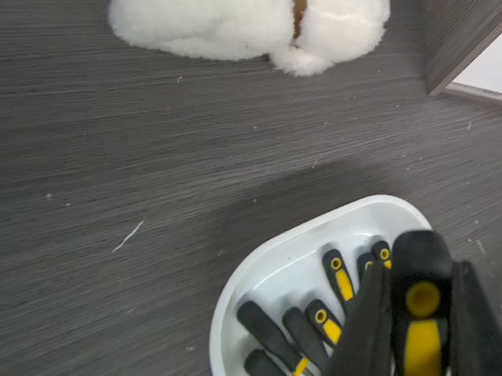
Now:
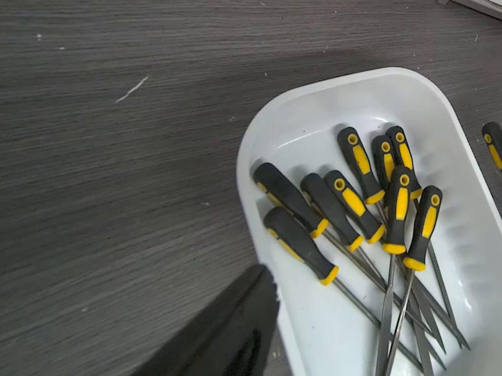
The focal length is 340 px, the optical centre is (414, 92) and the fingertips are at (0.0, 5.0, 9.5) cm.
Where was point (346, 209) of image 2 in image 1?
[326, 342]
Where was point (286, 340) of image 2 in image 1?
out of view
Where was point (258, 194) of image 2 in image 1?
[241, 334]
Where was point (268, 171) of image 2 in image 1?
[250, 311]
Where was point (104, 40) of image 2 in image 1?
[107, 189]
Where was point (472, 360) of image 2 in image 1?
out of view
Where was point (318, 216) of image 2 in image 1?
[297, 355]
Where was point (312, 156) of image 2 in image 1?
[297, 283]
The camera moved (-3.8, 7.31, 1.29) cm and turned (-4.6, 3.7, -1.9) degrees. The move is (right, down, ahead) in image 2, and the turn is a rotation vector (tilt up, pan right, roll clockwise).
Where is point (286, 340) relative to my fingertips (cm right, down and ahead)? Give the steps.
Same point in image 1: out of view, so can't triangulate
Estimated depth: about 16.1 cm
Right of the camera: about -6.1 cm
Down from the camera: about 11.1 cm
From the fingertips = (right, down, depth) - fingertips = (-6.1, 11.1, 16.1) - (0.0, 5.0, 9.5) = (-6.1, 6.1, 6.6) cm
If I closed now, would that point be between the fingertips? no
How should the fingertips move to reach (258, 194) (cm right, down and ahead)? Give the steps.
Same point in image 1: (241, 334)
Lens distortion: small, but non-square pixels can throw off triangulation
Estimated depth: about 23.2 cm
Right of the camera: about -10.7 cm
Down from the camera: about 6.6 cm
From the fingertips = (right, down, depth) - fingertips = (-10.7, 6.6, 23.2) - (0.0, 5.0, 9.5) = (-10.7, 1.6, 13.7) cm
If I closed now, would that point be between the fingertips? no
